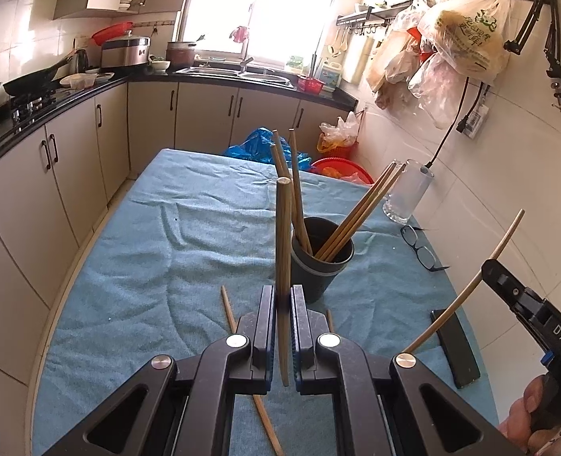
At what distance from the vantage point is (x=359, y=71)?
49.98 inches

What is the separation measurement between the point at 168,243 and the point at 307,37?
6.412 ft

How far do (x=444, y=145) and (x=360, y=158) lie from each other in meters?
0.609

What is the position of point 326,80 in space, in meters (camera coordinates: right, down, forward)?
(0.341, -1.102, 1.573)

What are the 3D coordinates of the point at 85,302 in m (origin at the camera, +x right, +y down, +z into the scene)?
(-0.259, 0.098, 0.237)

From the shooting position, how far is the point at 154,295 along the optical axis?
0.285 metres

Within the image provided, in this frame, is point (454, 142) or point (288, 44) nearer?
point (454, 142)

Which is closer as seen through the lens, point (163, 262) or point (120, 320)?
point (120, 320)

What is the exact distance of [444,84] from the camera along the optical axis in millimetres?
552

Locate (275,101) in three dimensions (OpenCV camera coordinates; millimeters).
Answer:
(-33, -747, 1312)

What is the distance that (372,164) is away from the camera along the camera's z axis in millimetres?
1111

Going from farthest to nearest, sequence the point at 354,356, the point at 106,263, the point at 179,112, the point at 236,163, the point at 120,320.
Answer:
the point at 179,112
the point at 236,163
the point at 106,263
the point at 120,320
the point at 354,356

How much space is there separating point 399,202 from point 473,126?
363 mm

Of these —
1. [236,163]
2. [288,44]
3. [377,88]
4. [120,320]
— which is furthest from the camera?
[288,44]

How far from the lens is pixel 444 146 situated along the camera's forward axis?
0.648 metres

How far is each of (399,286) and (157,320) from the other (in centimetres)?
40.7

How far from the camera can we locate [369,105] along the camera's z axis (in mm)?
1161

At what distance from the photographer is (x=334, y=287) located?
1.238 feet

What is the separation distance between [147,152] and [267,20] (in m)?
1.364

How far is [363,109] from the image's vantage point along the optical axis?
48.85 inches

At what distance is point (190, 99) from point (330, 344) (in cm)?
153.4

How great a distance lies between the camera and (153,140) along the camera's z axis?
1396 mm
